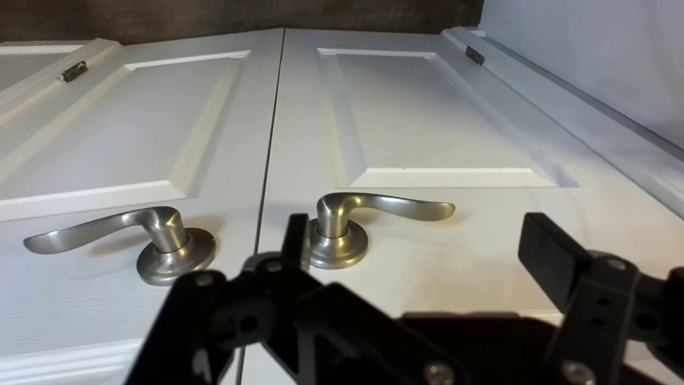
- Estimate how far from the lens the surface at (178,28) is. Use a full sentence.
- The image puts the surface at (178,28) at a depth of 111.7 cm.
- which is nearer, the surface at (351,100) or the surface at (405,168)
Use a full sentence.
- Between the surface at (405,168) and the surface at (351,100), the nearer to the camera turns out to be the surface at (405,168).
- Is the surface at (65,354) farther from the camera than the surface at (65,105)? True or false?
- False
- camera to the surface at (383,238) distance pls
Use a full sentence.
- The range from the camera to the surface at (383,238) is 37.8 cm.
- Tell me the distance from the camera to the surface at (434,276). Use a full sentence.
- The estimated depth of the surface at (434,276) from the camera is 33.9 cm.
